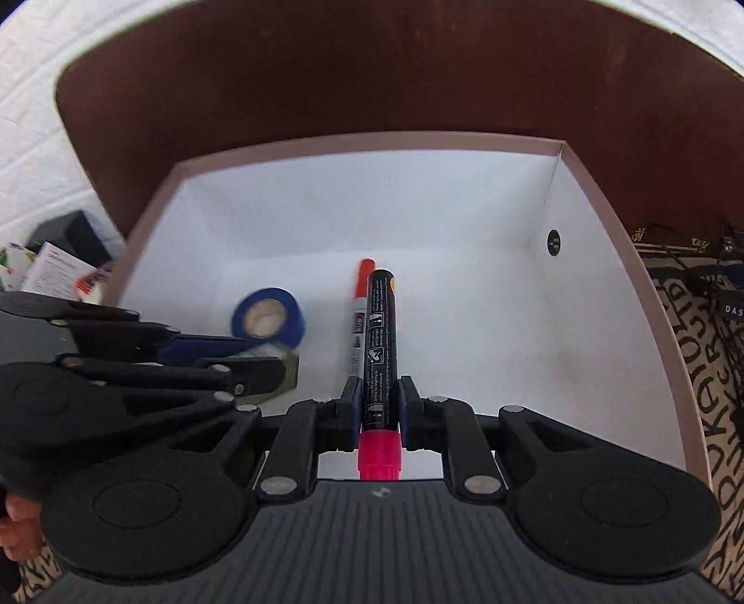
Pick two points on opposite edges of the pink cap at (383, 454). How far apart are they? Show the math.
Actual size ≈ 1.6 cm
Endpoints: (357, 454), (401, 454)
Apparent size = 401 - 357 = 44 px
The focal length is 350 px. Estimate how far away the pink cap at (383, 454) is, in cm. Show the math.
Distance = focal length × actual size / apparent size = 350 × 1.6 / 44 = 12.7 cm
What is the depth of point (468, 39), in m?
0.17
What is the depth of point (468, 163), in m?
0.24
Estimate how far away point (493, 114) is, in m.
0.22
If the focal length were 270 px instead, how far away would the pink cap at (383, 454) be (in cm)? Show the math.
Distance = focal length × actual size / apparent size = 270 × 1.6 / 44 = 9.8 cm
